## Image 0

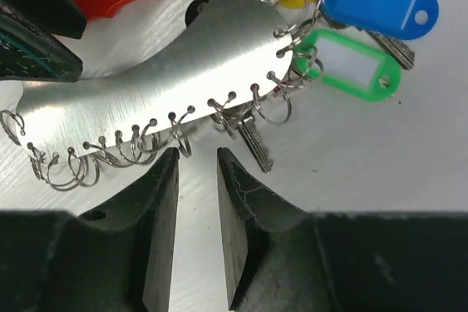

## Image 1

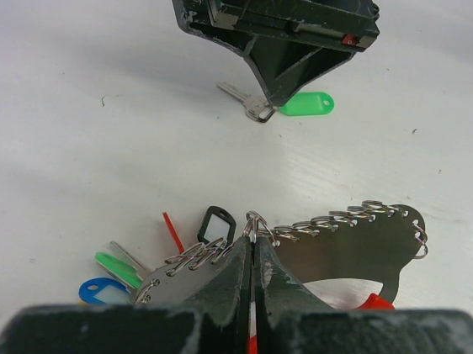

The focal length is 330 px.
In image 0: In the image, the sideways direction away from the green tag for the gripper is left.
